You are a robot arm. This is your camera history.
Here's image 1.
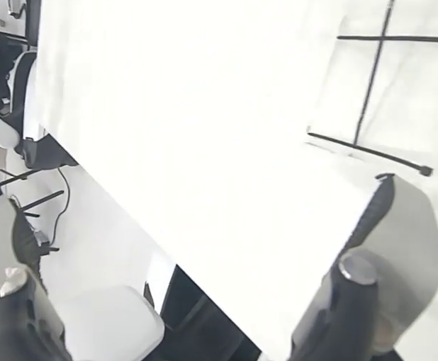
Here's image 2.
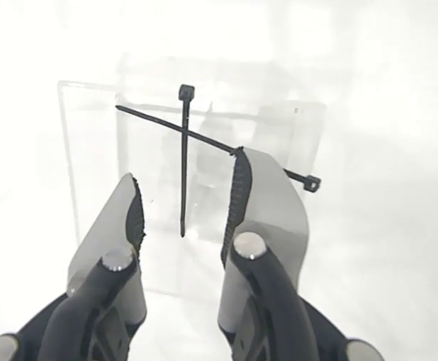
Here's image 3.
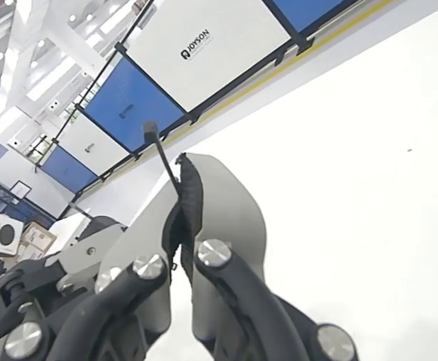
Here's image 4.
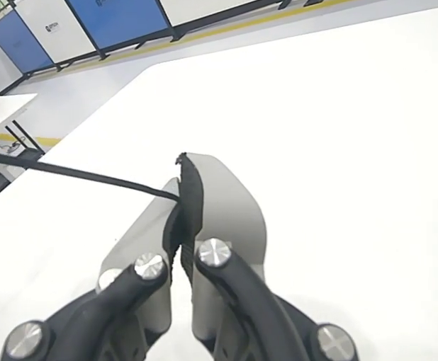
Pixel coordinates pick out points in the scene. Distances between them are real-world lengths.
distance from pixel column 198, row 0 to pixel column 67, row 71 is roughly 208.3 cm
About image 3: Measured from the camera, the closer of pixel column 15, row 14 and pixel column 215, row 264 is pixel column 215, row 264.
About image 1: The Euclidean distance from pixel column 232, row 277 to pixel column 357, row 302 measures 24.6 cm.
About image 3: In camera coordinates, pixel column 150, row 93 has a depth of 305.0 cm.
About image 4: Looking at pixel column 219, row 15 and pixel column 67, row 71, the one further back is pixel column 67, row 71.
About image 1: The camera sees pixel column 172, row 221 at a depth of 36.8 cm.
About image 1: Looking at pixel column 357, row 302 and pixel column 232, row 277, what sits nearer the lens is pixel column 357, row 302.
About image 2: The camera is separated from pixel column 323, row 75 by 13.7 cm.
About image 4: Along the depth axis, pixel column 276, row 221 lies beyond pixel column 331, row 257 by 3.7 cm.
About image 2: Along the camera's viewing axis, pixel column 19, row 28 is 14.2 cm out.
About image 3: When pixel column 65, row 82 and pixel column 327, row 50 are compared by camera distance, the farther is pixel column 65, row 82.
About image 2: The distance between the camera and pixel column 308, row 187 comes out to 10.5 cm.
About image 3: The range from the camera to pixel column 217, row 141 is 63.8 cm.
